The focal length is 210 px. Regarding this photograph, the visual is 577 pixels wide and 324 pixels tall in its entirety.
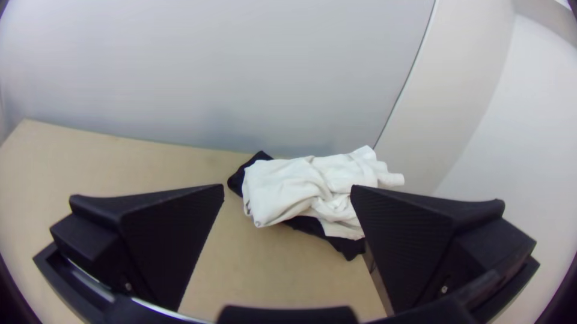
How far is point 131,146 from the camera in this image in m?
0.433

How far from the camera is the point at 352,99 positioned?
2.071ft

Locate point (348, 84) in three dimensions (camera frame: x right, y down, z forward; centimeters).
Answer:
(17.9, -16.0, 59.5)

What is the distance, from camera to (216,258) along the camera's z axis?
0.294 metres

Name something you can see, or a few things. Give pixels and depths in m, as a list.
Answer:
- black cloth (345, 245): 0.350 m
- white cloth (285, 186): 0.335 m

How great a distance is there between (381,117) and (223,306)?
0.735 m

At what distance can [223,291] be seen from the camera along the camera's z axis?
247 mm

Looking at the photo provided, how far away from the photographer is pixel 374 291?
29.5 centimetres

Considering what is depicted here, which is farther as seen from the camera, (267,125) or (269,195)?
(267,125)

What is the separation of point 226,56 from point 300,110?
0.264 meters

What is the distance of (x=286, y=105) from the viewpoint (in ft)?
1.922

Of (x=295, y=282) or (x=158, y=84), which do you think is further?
(x=158, y=84)

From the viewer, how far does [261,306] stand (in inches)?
9.49

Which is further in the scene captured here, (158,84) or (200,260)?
(158,84)

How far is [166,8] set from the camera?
0.350 meters

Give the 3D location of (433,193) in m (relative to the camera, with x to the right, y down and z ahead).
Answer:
(1.141, 0.443, 1.294)

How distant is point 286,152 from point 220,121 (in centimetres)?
24.1

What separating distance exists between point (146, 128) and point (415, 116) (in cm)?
96.9
